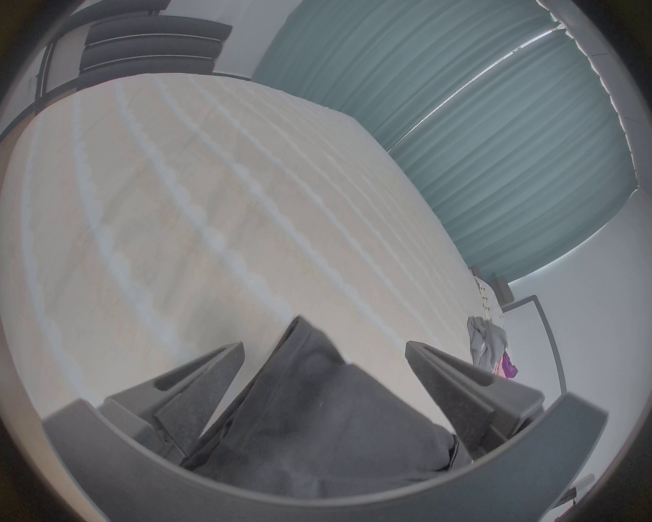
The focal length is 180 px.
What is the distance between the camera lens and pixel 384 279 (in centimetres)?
27.5

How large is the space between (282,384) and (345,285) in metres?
0.13

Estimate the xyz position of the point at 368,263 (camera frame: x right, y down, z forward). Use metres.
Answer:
(0.066, 0.003, 0.267)

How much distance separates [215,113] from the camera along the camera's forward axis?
0.675 feet

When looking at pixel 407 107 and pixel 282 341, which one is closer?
pixel 282 341

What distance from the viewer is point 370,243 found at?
29.5 cm

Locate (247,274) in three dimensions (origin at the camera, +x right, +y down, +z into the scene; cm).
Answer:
(-6.9, 1.2, 14.7)

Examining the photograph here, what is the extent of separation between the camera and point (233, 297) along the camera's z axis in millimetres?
131

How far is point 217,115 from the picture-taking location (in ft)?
0.68

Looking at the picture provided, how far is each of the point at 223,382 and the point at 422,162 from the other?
1.61m

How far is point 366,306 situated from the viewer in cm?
22.4

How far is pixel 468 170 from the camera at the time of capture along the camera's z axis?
104.3cm

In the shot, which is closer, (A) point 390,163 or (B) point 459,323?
(B) point 459,323

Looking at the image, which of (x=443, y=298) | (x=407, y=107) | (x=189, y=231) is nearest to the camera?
(x=189, y=231)

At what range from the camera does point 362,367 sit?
6.95 inches

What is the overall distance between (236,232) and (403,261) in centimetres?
31.5

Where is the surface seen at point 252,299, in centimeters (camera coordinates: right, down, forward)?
(-6.2, 3.2, 14.1)

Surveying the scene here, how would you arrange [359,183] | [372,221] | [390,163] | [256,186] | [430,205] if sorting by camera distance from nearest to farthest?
1. [256,186]
2. [372,221]
3. [359,183]
4. [390,163]
5. [430,205]

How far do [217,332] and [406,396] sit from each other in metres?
0.25

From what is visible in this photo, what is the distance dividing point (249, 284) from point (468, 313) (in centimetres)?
80.1

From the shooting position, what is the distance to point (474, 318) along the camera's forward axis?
1.736 ft

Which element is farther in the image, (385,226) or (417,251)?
(417,251)

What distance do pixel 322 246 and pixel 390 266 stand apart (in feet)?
0.49
